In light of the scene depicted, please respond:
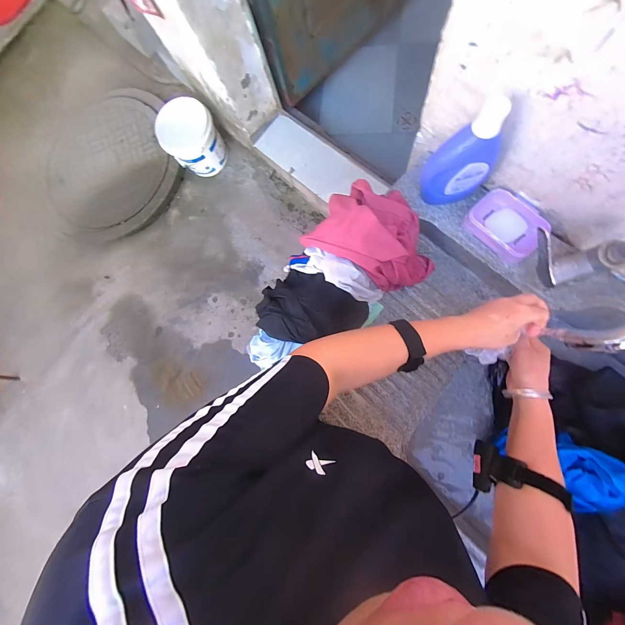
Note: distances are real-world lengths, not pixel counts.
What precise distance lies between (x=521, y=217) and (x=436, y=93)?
0.848ft

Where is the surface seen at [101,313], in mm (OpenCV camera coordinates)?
(-1187, 5, 1641)

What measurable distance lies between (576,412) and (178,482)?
2.412 ft

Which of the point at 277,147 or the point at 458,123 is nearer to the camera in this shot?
the point at 458,123

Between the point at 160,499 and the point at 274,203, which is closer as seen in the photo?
the point at 160,499

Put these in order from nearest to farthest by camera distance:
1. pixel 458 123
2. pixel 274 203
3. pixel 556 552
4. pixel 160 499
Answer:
pixel 160 499 < pixel 556 552 < pixel 458 123 < pixel 274 203

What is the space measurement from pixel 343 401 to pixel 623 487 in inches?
18.77

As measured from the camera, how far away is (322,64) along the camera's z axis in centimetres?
132.5

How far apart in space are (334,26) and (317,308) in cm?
139.0

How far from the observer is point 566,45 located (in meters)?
0.323

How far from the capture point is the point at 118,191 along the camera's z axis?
1645mm

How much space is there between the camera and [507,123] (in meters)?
0.444

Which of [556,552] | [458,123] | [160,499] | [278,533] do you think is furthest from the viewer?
[458,123]

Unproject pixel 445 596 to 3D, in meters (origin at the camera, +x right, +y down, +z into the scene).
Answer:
(0.041, 0.088, 0.094)

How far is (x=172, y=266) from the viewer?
1.590 meters

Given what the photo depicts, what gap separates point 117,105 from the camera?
159.5 centimetres

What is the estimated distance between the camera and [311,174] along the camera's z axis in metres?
1.371

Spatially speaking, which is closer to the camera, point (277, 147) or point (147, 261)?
point (277, 147)

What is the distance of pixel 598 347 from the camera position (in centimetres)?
31.3

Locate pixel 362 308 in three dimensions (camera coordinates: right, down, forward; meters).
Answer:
(0.100, -0.009, 0.591)

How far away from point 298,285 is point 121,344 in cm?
154.5

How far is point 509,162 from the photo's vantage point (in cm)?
48.9

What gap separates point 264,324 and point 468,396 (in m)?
0.484
